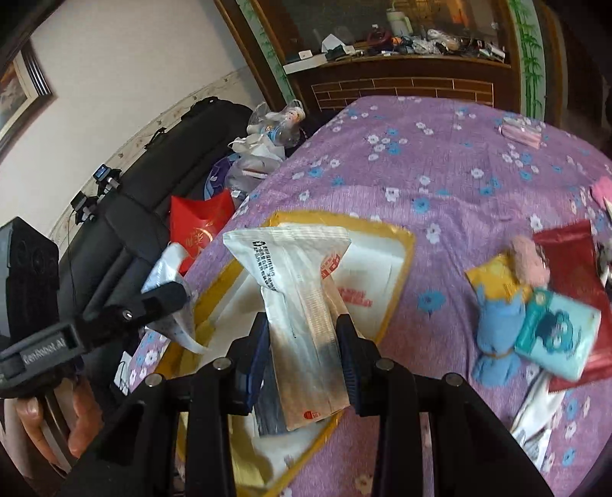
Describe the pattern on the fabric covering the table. small blue and white flowers
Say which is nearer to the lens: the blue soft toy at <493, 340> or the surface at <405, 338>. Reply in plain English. The blue soft toy at <493, 340> is nearer the lens.
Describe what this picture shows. A black gripper holds a pale packet above a yellow-edged container on a cloth-covered table, with a small blue toy and other packets nearby and a black sofa to the left.
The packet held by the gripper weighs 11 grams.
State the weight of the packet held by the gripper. 11 grams
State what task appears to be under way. A gripper is moving a packet into or out of a yellow-edged container.
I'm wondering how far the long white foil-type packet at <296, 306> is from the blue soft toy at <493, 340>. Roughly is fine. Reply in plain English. ~15 cm
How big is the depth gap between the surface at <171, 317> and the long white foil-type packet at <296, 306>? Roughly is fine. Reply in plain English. About 2 cm further away.
